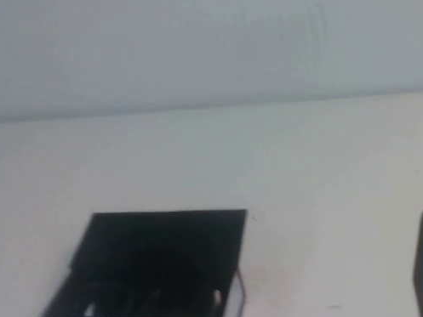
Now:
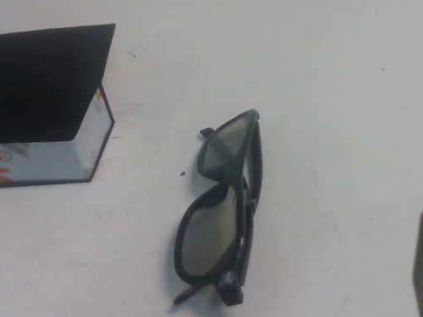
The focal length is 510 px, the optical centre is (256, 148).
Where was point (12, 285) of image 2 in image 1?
out of view
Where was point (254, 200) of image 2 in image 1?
out of view
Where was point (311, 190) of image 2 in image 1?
out of view
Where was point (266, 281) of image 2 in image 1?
out of view
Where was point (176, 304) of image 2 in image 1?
out of view
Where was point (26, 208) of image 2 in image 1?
out of view
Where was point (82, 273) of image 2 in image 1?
out of view
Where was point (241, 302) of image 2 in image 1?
out of view
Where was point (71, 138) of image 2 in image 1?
out of view
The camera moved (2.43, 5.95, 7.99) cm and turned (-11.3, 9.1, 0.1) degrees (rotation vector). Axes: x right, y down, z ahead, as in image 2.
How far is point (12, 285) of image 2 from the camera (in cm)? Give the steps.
Same point in image 1: out of view, so can't triangulate
Depth by eye ≈ 27.9 cm
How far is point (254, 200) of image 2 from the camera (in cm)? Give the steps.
Same point in image 1: out of view, so can't triangulate
Depth by eye ≈ 31.2 cm
